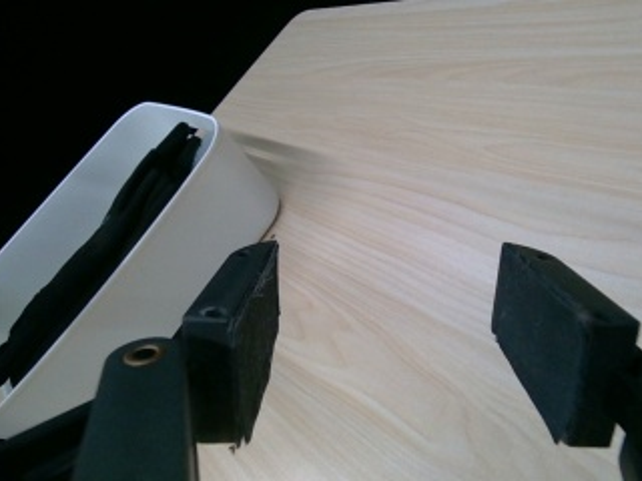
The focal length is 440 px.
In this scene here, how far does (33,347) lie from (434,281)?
0.871ft

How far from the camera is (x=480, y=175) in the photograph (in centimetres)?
30.0

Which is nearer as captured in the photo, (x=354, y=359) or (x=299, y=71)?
(x=354, y=359)

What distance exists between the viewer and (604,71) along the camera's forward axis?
290 millimetres

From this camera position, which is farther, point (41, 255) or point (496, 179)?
point (41, 255)

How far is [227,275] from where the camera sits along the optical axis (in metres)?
0.086

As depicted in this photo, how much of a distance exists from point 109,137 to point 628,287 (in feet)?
1.509

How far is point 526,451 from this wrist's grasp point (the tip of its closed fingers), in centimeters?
15.3

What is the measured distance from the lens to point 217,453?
0.294 metres

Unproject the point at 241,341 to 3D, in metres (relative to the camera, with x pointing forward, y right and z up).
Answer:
(0.072, -0.013, -0.016)

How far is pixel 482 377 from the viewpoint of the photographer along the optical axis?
22.9 cm

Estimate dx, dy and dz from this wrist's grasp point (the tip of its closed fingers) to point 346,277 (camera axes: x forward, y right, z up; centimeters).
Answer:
(20.3, 0.4, -2.0)

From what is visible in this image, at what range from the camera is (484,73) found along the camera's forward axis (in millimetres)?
354

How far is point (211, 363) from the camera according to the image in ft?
0.228

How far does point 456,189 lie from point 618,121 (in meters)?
0.108

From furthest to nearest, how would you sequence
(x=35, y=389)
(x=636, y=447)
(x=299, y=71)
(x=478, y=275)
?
1. (x=299, y=71)
2. (x=35, y=389)
3. (x=478, y=275)
4. (x=636, y=447)

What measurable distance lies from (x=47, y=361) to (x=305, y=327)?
0.165m

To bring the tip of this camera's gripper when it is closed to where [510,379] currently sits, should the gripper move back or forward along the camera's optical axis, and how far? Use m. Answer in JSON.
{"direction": "forward", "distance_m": 0.109}

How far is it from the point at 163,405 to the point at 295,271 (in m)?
0.288

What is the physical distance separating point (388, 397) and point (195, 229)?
18.2 centimetres

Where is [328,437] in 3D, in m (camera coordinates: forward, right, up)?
(0.258, 0.004, -0.117)

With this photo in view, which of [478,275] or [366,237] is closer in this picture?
[478,275]

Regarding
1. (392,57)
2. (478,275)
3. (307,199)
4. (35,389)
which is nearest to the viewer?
(478,275)

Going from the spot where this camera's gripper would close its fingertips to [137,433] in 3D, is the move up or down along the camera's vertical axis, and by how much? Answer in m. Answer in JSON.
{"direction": "down", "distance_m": 0.016}

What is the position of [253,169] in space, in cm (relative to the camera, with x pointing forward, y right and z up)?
(36.4, -5.5, 5.9)

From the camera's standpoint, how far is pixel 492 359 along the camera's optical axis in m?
0.231

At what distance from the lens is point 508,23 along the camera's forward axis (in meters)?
0.371
